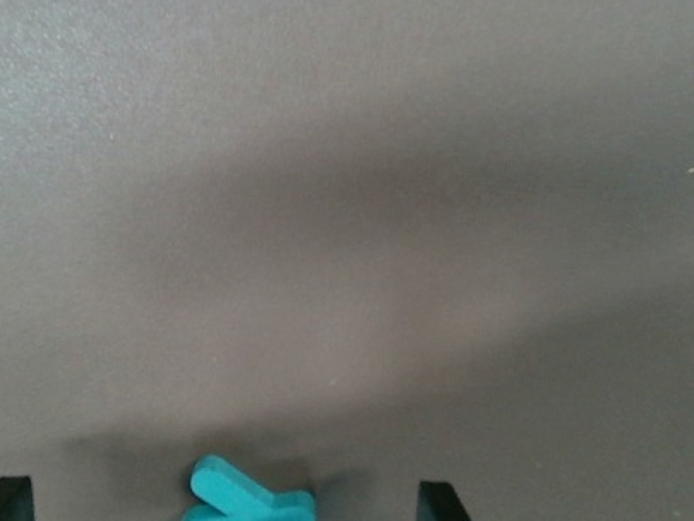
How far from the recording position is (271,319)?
0.16 m

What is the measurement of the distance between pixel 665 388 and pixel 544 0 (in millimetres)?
98

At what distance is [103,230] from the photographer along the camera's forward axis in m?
0.15

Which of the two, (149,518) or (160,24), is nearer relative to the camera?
(160,24)

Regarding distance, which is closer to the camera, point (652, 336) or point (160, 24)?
point (160, 24)

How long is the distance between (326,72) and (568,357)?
91mm

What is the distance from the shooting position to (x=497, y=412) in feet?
0.56

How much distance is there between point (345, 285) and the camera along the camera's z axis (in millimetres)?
162

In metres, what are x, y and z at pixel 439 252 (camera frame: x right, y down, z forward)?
(0.022, -0.002, 0.162)

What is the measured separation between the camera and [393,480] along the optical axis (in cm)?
17.3

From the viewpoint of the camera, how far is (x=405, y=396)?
0.554ft

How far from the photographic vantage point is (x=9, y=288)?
15.6cm

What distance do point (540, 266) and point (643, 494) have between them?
6.7cm

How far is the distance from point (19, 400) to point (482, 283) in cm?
12.0

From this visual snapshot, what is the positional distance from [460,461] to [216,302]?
0.244ft

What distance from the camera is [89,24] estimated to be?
146 mm

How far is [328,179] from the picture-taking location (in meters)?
0.16

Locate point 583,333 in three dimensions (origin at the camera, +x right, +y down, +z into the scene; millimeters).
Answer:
(57, 18, 168)

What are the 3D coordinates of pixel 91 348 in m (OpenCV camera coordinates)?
(-0.064, 0.022, 0.161)

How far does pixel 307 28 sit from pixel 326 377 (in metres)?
0.08
